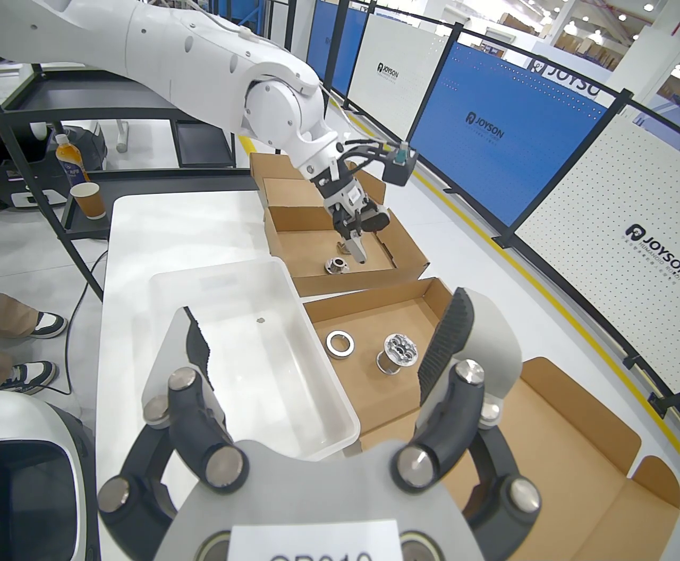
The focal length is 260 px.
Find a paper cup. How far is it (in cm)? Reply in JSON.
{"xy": [86, 193], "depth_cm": 58.2}
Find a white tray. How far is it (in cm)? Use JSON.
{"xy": [279, 392], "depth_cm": 36.7}
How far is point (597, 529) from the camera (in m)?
0.23
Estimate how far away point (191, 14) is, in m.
0.26
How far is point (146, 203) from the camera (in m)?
0.52
